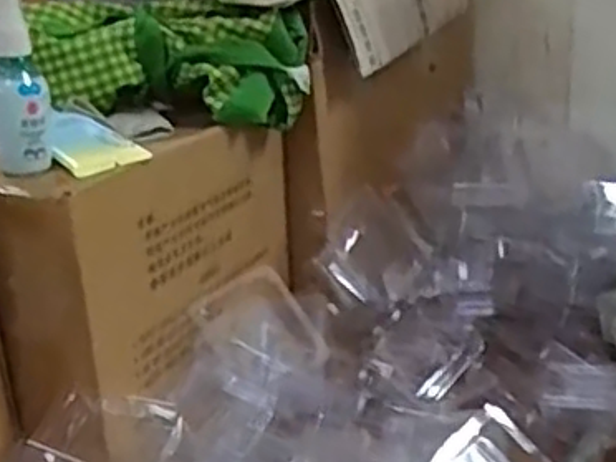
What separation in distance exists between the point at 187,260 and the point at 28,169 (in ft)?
0.450

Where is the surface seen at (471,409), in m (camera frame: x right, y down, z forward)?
(0.123, 0.135, 0.707)

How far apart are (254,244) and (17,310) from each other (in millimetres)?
233

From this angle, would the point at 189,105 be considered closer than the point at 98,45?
No

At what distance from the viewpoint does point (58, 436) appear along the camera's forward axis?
24.68 inches

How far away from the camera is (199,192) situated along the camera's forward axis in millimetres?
719

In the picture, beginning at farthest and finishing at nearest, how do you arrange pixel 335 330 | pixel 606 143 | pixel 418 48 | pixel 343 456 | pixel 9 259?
pixel 606 143
pixel 418 48
pixel 335 330
pixel 343 456
pixel 9 259

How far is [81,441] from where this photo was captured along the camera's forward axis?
0.634 m

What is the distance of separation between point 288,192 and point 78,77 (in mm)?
209

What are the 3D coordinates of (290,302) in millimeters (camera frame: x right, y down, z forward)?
(-13, 55, 740)

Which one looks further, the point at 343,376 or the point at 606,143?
the point at 606,143

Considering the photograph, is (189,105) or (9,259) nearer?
(9,259)

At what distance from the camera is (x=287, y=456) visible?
673 millimetres

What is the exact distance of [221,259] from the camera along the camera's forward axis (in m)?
0.762

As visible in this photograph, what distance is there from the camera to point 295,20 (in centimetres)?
76.3

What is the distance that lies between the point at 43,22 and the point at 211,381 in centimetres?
30.6

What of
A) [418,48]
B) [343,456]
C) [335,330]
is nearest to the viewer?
[343,456]

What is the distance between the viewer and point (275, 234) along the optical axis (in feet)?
2.750

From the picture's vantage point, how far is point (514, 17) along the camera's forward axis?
41.52 inches

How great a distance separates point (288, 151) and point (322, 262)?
0.105 m

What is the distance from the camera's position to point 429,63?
1.005 metres

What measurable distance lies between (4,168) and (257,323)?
270 millimetres

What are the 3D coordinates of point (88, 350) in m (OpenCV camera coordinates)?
(-0.143, 0.078, 0.628)
